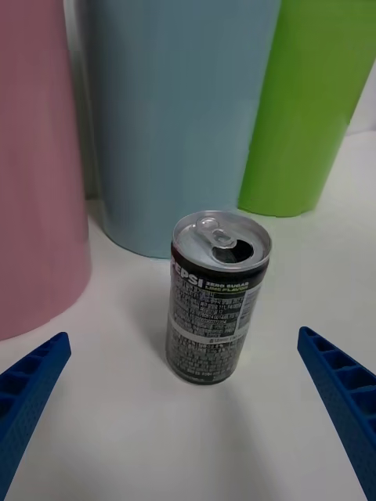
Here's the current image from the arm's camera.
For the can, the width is 48 millimetres.
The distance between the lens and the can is 152 millimetres.
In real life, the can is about 112 millimetres long.
